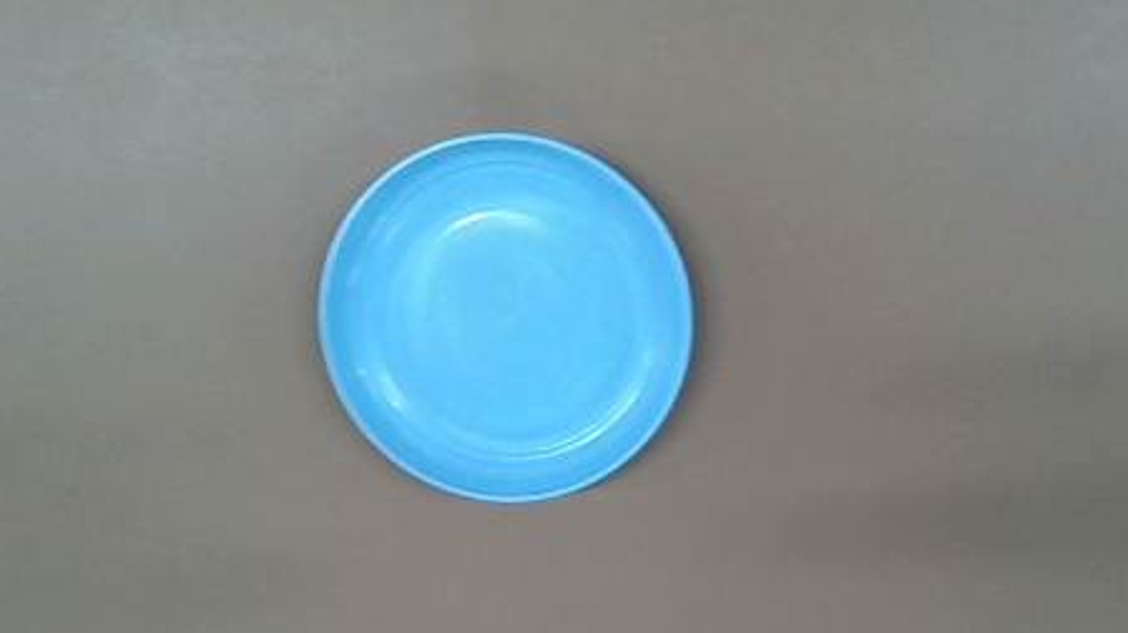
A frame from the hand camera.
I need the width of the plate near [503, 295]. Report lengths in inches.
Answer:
about 7.9 in
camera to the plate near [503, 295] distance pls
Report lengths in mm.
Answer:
about 538 mm
